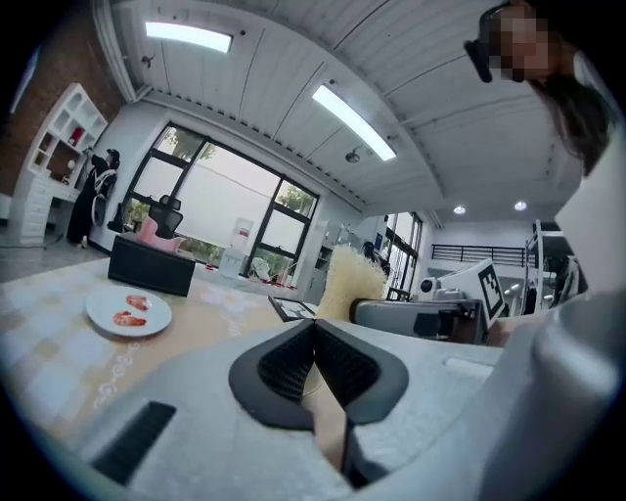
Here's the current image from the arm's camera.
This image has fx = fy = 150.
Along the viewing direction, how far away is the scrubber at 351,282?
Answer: around 0.13 m
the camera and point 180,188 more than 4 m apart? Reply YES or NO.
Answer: NO
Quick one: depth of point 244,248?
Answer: around 2.15 m
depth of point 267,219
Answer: around 2.90 m
